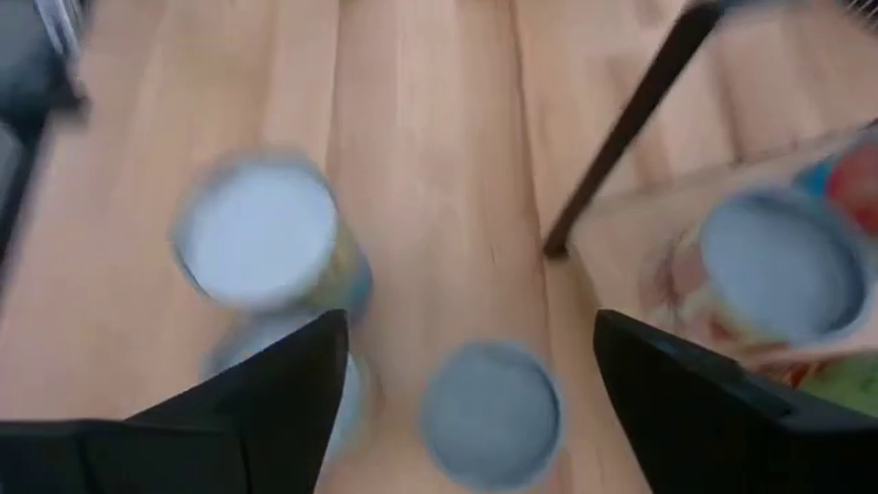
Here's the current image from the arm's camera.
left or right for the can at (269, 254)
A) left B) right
A
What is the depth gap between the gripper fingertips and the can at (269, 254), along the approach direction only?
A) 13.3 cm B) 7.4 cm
B
